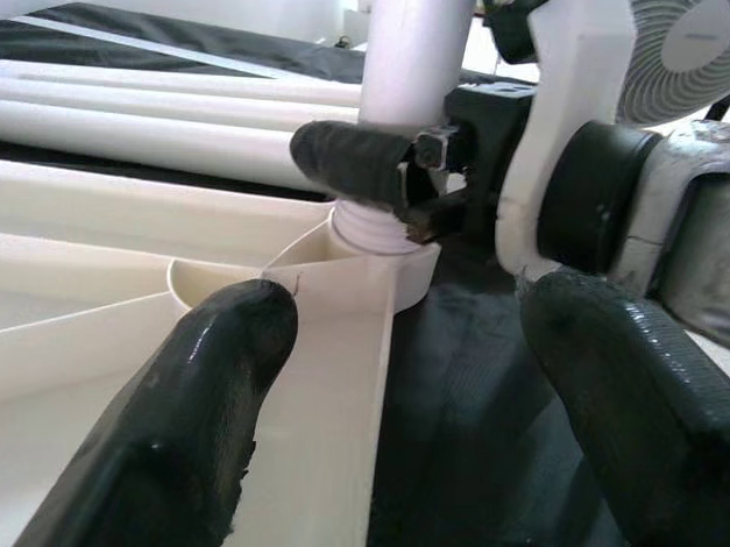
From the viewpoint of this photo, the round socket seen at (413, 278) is 22.7 cm away.
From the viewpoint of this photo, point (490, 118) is 13.8 cm away.
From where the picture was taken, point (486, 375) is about 21.6 cm away.
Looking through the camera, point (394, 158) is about 14.9 cm away.
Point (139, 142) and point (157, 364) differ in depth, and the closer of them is point (157, 364).
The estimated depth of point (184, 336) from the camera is 7.0 cm.
